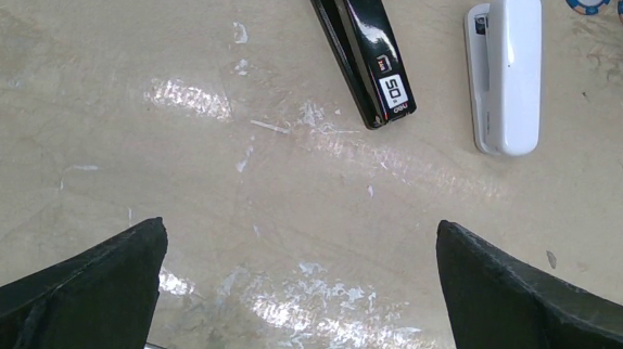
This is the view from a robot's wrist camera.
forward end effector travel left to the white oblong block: 151 mm
